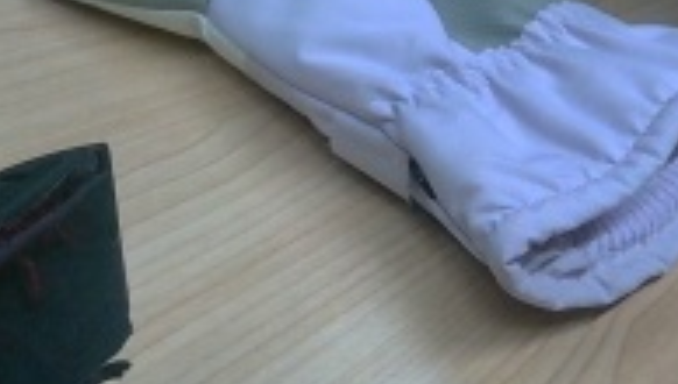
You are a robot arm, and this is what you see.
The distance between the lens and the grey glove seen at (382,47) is 19.0 cm.
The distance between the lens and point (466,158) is 16.1 cm.
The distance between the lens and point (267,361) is 15.9 cm.
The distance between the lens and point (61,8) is 27.8 cm.
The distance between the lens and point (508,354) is 15.9 cm.
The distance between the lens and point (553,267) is 15.7 cm.
